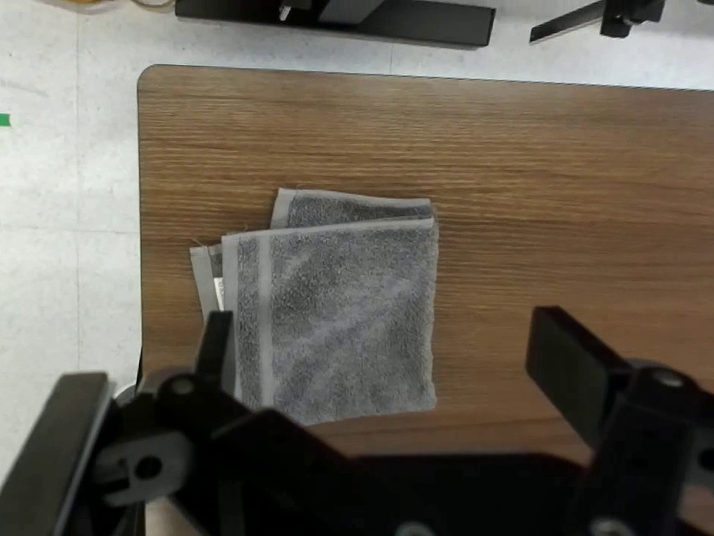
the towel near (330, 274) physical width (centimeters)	16.0
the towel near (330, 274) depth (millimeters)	411
